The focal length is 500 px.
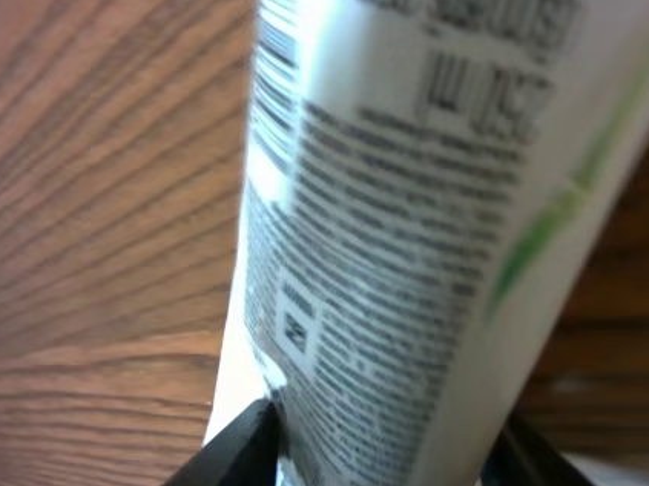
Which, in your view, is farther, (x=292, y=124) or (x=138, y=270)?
(x=138, y=270)

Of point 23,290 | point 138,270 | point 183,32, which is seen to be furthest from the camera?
point 23,290

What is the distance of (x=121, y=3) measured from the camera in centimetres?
12.4

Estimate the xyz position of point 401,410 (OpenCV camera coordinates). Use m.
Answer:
(0.011, 0.025, 0.072)

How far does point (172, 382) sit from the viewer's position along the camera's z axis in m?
0.149

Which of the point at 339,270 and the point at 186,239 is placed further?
the point at 186,239

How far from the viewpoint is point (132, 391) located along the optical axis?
16.0cm

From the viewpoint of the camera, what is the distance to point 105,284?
15.4cm

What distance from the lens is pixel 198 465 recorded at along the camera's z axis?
0.070 metres

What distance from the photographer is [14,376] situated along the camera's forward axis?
19.5cm

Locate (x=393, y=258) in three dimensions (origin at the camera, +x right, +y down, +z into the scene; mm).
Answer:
(9, 2, 64)

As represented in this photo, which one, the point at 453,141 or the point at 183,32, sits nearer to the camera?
the point at 453,141

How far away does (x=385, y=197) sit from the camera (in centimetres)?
6.2

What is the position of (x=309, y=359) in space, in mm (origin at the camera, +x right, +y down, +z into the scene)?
(-2, 18, 79)

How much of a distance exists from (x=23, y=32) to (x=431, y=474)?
15.1 centimetres

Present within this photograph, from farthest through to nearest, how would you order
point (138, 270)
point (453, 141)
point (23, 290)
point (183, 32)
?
point (23, 290) > point (138, 270) > point (183, 32) > point (453, 141)

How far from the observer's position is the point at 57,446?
0.193 m

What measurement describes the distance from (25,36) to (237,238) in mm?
84

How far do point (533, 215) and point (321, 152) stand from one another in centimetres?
2.8

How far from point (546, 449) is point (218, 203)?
0.088 m

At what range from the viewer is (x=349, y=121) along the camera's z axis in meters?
0.061

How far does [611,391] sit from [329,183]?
0.214 feet
